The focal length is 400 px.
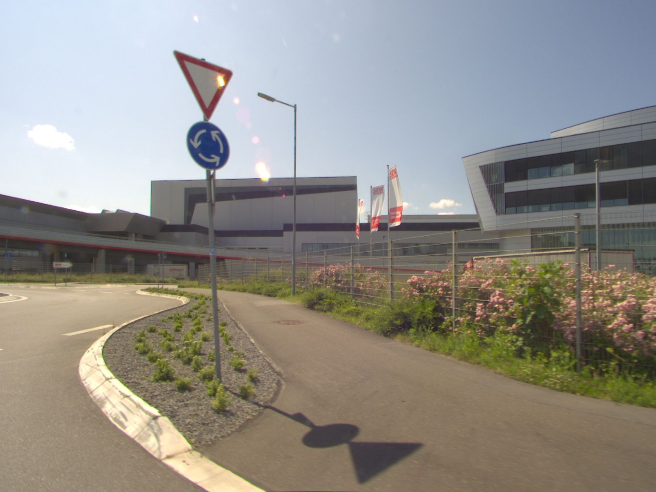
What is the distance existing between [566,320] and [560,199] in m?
51.0

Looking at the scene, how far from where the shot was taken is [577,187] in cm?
4940

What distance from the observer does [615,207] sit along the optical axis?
155 feet

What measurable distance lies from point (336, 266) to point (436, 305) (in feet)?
23.0

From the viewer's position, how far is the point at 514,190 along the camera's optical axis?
2092 inches

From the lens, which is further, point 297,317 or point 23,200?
point 23,200

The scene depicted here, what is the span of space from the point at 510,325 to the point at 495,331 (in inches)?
13.6

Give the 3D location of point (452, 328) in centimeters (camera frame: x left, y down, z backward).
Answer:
(-227, 145, -746)

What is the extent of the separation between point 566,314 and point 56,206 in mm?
86099

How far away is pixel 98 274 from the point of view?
163 ft

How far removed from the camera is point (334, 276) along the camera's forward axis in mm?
14176

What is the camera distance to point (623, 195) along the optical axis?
47.0 m

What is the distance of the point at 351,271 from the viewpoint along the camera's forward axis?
495 inches

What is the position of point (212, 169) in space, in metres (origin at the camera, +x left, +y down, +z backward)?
(1.44, -0.92, -4.99)

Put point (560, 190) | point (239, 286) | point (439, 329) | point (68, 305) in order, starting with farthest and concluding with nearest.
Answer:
1. point (560, 190)
2. point (239, 286)
3. point (68, 305)
4. point (439, 329)

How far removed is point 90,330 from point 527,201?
2112 inches

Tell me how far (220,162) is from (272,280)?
59.5ft

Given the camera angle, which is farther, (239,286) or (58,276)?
(58,276)

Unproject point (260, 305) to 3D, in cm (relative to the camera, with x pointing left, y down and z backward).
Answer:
(254, 213, -1483)

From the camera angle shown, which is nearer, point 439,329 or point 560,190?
point 439,329

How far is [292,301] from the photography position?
1598cm

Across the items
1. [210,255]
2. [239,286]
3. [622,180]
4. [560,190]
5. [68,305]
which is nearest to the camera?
[68,305]

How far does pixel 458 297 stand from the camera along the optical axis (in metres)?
7.69
